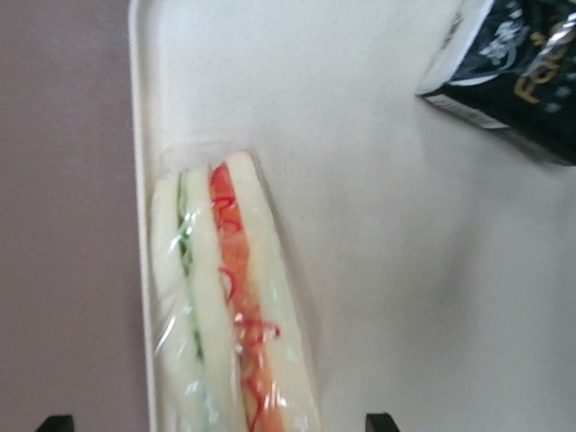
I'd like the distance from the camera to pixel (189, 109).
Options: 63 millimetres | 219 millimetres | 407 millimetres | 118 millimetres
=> 219 millimetres
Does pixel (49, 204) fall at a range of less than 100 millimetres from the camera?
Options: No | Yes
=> No
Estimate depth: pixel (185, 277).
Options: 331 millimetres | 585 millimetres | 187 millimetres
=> 187 millimetres
